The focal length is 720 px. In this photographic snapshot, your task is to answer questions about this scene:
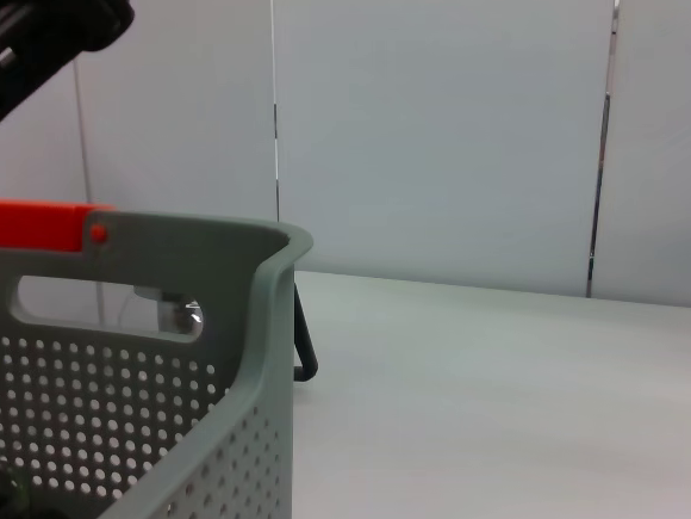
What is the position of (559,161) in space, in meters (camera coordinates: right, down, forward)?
(0.236, -0.108, 0.807)

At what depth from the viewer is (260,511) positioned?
276 millimetres

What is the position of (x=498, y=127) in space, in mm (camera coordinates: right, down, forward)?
(172, -149, 820)

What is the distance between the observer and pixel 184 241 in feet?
1.119

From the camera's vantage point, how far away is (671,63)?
74.8cm

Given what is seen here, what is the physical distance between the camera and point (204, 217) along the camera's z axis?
13.20 inches

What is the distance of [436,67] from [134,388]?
0.575 m

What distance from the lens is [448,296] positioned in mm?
826

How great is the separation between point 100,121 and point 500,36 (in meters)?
0.539

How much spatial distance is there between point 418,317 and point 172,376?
0.424m

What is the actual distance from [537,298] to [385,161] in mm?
240

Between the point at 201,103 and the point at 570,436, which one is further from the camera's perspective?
the point at 201,103

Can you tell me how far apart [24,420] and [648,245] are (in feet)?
2.146

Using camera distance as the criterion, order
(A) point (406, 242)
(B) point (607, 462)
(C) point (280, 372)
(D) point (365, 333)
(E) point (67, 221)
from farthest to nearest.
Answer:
(A) point (406, 242), (D) point (365, 333), (B) point (607, 462), (E) point (67, 221), (C) point (280, 372)

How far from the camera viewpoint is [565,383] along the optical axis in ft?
1.988

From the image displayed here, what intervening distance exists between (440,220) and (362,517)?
49.2 centimetres

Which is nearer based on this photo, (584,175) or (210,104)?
(584,175)

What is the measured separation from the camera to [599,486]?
0.463 m

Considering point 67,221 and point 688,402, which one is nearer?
point 67,221

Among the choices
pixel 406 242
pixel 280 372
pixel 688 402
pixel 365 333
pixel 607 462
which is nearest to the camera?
pixel 280 372

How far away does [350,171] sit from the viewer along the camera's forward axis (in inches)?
35.10

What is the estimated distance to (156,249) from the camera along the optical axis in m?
0.348

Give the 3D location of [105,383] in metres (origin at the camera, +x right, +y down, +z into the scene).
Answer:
(-0.124, 0.064, 0.378)
